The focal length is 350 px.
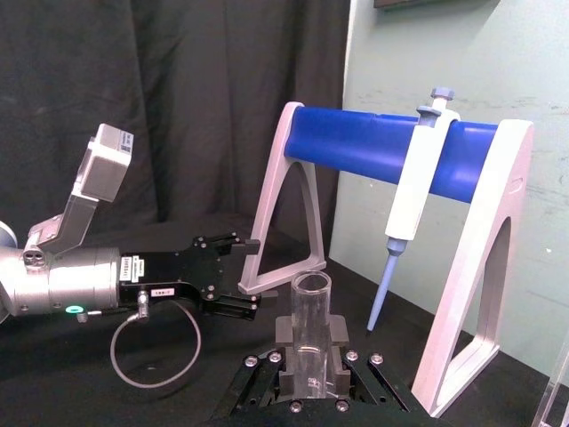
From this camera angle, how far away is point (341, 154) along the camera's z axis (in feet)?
1.357

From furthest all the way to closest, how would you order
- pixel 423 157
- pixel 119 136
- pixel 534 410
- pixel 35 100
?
1. pixel 35 100
2. pixel 534 410
3. pixel 423 157
4. pixel 119 136

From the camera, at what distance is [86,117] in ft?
2.089

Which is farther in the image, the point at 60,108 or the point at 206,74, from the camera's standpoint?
the point at 206,74

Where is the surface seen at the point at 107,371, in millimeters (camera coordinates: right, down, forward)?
(-190, 169, 374)

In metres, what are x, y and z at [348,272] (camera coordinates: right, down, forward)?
(0.112, 0.100, 0.603)

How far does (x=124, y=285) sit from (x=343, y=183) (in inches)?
30.23

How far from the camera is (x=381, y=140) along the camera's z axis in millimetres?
373

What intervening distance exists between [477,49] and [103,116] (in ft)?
2.350

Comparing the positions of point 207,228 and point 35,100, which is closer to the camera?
point 35,100

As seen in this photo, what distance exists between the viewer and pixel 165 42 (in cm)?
68.7

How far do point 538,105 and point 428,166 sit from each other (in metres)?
0.454

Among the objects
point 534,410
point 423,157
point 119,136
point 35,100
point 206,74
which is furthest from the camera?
point 206,74

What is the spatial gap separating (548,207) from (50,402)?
77.7 cm

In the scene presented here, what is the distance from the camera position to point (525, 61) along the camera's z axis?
1.974 ft

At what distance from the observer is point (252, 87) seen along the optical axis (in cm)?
80.7

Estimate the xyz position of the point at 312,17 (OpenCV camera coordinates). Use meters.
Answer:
(0.067, -0.460, 0.812)

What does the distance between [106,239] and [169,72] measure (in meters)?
0.363

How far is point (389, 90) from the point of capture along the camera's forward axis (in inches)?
32.29

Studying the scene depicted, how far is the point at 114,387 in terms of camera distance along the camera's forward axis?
1.162 ft

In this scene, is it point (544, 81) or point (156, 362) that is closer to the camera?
point (156, 362)

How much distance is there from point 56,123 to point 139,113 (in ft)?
0.472

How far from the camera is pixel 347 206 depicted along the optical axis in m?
1.010
